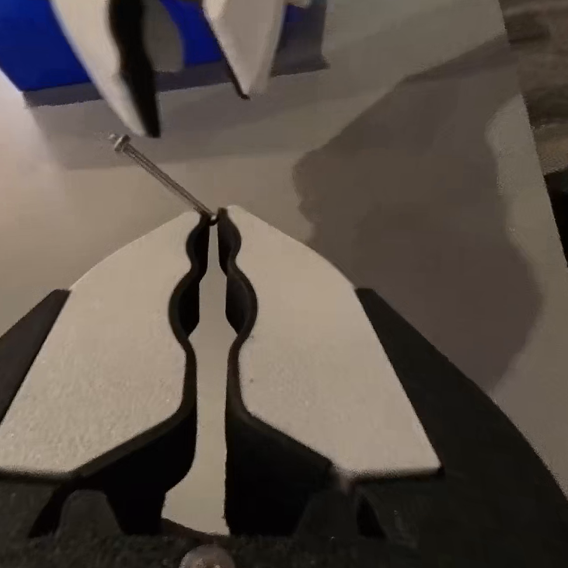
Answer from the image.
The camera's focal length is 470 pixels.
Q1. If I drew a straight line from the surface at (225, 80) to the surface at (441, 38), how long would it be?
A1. Roughly 163 millimetres.

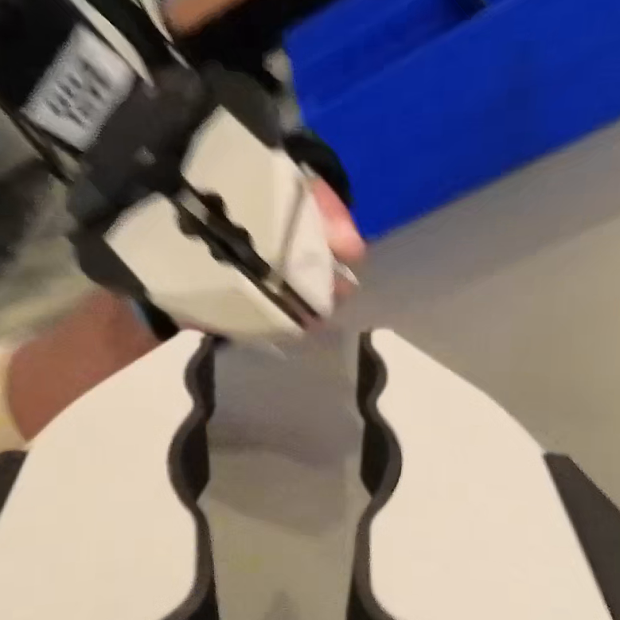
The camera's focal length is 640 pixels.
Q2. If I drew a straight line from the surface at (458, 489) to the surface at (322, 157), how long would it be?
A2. Roughly 166 millimetres.

